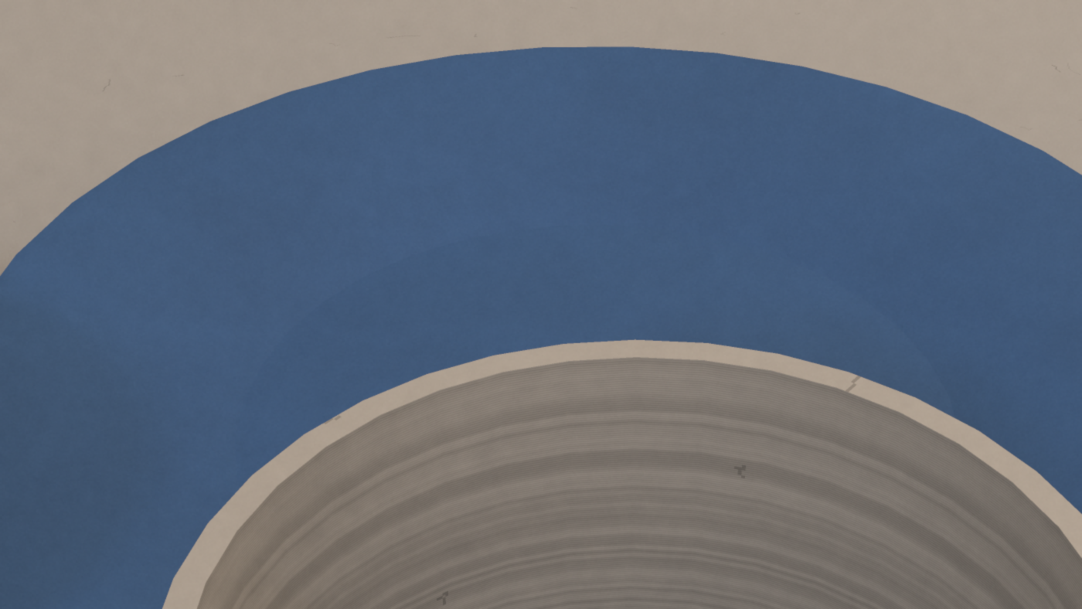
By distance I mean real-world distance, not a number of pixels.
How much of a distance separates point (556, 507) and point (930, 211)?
0.21m

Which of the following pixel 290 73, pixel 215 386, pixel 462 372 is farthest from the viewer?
pixel 290 73

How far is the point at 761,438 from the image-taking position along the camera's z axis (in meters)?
0.19

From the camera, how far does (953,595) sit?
186 millimetres

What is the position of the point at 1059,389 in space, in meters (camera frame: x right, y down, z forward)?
(0.098, 0.016, 0.347)

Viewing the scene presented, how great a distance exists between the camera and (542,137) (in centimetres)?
42.3

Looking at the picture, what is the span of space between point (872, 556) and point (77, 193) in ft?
0.92

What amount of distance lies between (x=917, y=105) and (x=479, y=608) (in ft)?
0.79

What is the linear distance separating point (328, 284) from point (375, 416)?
209mm

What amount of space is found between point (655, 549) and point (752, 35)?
307 millimetres

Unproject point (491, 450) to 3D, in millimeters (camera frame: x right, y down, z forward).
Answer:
(-5, 15, 192)

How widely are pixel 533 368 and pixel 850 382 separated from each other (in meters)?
0.03

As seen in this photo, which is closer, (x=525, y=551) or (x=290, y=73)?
(x=525, y=551)

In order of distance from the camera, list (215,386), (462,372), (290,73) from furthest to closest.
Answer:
(290,73)
(215,386)
(462,372)

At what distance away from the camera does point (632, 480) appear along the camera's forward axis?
199 millimetres

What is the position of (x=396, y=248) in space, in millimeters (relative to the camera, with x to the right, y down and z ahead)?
(-31, -12, 399)

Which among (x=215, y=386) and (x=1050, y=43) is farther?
(x=1050, y=43)

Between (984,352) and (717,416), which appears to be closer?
(717,416)

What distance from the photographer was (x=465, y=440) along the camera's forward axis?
0.19 meters

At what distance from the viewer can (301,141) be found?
1.353ft

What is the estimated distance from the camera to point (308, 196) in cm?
40.3

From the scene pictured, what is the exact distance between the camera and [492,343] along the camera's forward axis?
14.64 inches

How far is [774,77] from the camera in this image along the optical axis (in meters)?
0.43
